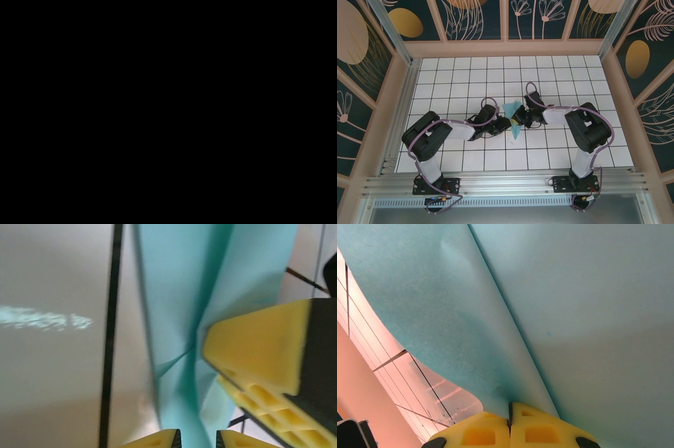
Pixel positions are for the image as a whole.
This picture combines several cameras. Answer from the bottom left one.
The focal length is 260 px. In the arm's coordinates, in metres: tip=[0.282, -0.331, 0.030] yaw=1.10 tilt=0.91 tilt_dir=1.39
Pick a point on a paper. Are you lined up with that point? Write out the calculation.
Paper: at (196, 287)
Going straight down, the gripper lands at: (159, 423)
Gap right in the picture ≈ 0.023 m
Gap up in the picture ≈ 0.054 m
Picture right, in the arm's axes = (cos(yaw), sin(yaw)) = (cos(1.10), sin(1.10)) = (0.454, 0.891)
Picture up, in the arm's axes = (-sin(yaw), cos(yaw)) = (-0.891, 0.454)
Move = gap right × picture right + gap up × picture up = 0.023 × (0.454, 0.891) + 0.054 × (-0.891, 0.454) = (-0.038, 0.045) m
Goal = tip + move = (0.282, -0.331) + (-0.038, 0.045) = (0.244, -0.286) m
Distance to move = √((-0.038)² + 0.045²) = 0.059 m
Lined up (within 0.02 m)? 0.059 ≥ 0.02, so no
